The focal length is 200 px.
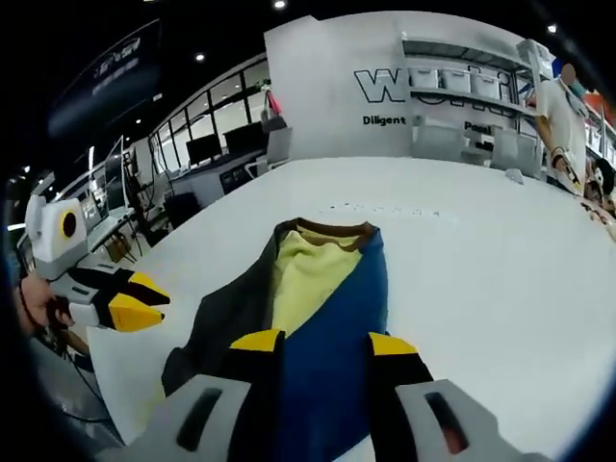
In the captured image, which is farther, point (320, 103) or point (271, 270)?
point (320, 103)

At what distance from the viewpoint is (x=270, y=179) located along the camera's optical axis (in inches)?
31.07

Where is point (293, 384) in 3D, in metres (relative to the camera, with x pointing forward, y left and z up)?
(0.148, 0.024, -0.128)

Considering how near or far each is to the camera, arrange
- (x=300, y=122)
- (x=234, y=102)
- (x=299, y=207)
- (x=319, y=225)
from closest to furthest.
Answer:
(x=319, y=225) → (x=299, y=207) → (x=300, y=122) → (x=234, y=102)

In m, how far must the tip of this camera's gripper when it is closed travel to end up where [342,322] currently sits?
0.07

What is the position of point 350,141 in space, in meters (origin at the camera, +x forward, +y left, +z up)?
(2.381, -0.400, 1.295)

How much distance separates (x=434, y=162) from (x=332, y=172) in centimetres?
45.9

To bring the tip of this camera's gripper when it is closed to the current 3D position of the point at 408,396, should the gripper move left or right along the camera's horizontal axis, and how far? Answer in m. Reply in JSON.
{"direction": "right", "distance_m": 0.018}

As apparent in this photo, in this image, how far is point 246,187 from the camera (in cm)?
76.2

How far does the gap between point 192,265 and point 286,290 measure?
0.23 meters

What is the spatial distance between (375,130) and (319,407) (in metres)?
2.66

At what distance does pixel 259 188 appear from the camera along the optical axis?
2.301 ft

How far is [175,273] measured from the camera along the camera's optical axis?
1.081ft

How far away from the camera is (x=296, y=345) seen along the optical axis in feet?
0.60

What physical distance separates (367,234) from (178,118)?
232.11 inches

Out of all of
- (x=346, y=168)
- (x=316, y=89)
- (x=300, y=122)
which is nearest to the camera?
(x=346, y=168)

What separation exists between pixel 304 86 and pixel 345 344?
9.411 ft

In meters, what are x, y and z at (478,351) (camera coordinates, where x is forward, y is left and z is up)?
(0.134, -0.159, -0.111)

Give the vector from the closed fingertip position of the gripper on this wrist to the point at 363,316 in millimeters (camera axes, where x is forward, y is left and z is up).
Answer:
(62, -32, -20)

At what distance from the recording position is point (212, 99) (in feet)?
10.22

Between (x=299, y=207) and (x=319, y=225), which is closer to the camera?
(x=319, y=225)

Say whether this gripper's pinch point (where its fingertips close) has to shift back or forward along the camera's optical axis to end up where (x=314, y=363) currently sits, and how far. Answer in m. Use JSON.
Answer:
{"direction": "forward", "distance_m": 0.036}

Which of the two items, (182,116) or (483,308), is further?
(182,116)

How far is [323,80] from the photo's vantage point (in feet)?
6.54

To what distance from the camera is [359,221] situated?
38.1cm

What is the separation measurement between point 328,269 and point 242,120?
4.09 m

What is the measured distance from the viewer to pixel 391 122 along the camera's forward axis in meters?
2.07
